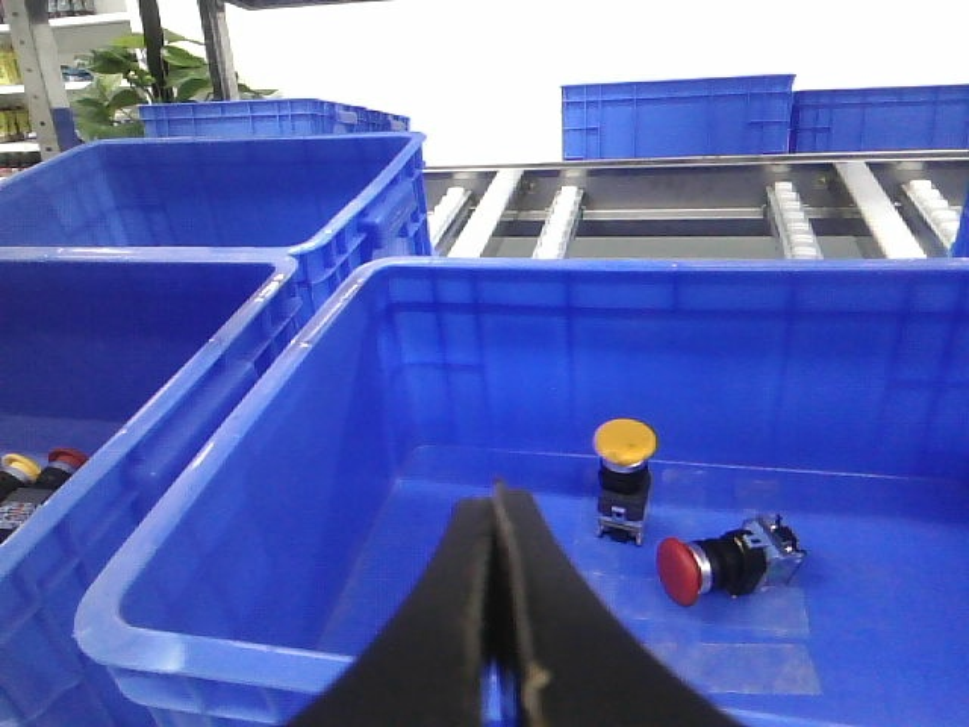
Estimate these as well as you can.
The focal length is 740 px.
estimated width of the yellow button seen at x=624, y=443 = 1.5 inches.
